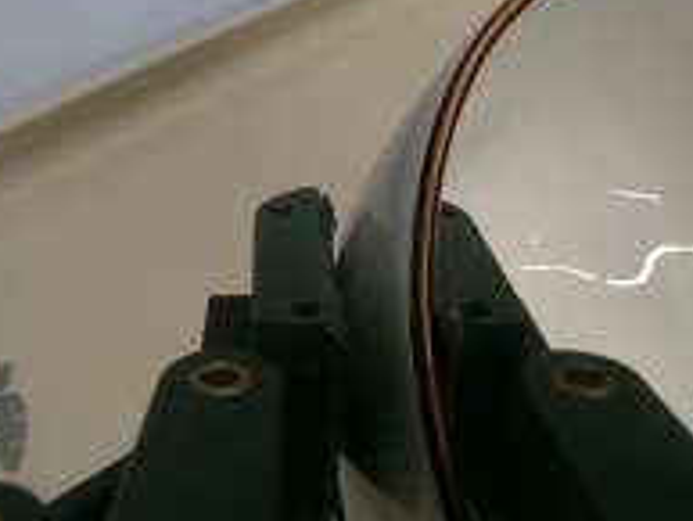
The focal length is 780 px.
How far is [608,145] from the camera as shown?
0.401 feet

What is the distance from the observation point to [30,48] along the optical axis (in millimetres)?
172

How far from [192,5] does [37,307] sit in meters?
0.090

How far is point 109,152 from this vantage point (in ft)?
0.553

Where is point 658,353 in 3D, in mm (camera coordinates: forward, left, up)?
(131, -50, -15)

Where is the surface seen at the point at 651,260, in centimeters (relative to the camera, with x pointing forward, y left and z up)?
(13.1, -4.9, 0.0)

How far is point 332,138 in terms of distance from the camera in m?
0.197

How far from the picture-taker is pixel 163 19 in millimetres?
190

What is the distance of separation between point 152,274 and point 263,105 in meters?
0.054

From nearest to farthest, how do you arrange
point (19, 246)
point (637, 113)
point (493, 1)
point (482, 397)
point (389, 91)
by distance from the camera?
point (482, 397) → point (637, 113) → point (19, 246) → point (389, 91) → point (493, 1)

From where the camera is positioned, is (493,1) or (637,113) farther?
(493,1)

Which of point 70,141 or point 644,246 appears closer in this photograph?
point 644,246

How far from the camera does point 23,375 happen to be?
0.145 meters

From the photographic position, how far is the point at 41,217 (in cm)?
15.7

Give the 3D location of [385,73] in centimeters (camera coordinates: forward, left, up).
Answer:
(21.3, -1.0, 5.1)

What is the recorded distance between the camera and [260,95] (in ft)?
0.630

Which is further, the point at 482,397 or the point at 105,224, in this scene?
the point at 105,224

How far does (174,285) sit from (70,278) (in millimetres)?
22

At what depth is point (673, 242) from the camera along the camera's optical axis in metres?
0.129

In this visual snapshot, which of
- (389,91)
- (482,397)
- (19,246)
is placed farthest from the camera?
(389,91)

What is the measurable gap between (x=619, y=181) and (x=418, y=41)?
11.2 cm
